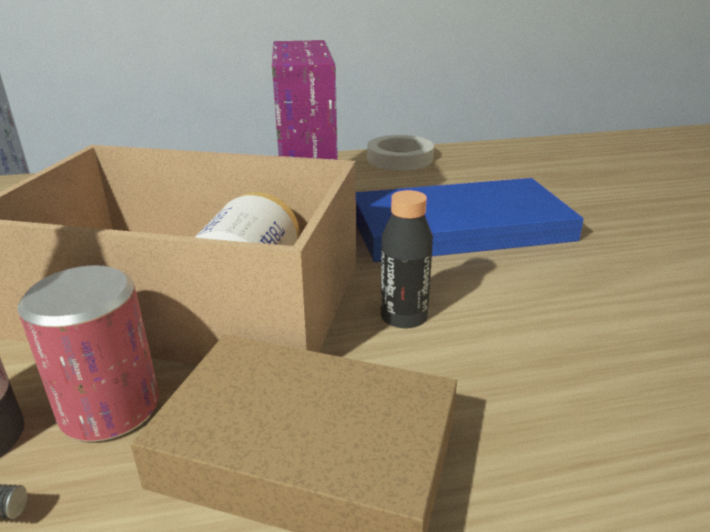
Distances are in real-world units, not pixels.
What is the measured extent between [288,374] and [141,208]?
344 mm

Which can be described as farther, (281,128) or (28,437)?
(281,128)

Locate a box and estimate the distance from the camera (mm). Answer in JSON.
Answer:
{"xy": [302, 441], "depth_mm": 365}

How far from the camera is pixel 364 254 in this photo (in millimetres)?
669

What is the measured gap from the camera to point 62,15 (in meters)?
1.02

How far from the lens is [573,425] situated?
17.05 inches

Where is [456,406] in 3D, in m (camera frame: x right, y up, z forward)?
(0.079, -0.109, 0.452)

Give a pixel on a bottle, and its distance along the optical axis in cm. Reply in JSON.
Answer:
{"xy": [406, 262], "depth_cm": 50.6}

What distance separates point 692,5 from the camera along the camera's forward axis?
1.25 meters

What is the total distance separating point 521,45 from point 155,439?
113.2cm

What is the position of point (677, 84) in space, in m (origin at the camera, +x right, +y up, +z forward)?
(0.747, 0.422, 1.337)

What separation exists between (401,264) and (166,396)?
224mm

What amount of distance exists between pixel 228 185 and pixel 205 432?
1.057 feet

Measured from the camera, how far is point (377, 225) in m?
0.66

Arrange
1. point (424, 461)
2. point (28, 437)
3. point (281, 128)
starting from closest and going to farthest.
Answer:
point (424, 461) → point (28, 437) → point (281, 128)

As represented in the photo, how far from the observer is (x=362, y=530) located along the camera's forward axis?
335mm

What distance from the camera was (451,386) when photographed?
1.337 feet

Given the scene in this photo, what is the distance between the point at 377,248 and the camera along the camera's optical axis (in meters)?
0.64

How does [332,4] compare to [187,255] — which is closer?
[187,255]

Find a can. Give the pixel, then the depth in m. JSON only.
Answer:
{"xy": [91, 351], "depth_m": 0.382}
